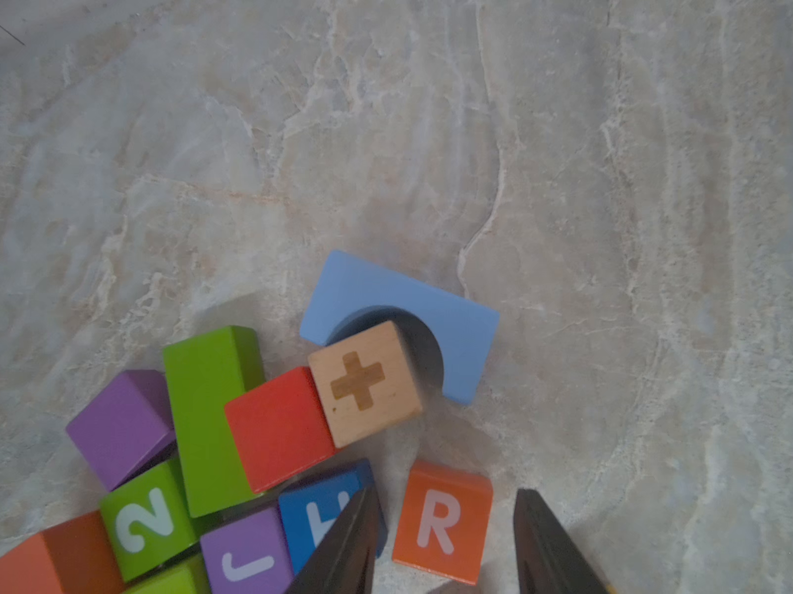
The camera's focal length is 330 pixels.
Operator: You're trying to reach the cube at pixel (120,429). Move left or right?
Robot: Left, I think.
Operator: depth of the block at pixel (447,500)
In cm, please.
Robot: Roughly 11.7 centimetres.
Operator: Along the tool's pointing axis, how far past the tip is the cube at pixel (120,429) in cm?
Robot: About 3.1 centimetres, forward only.
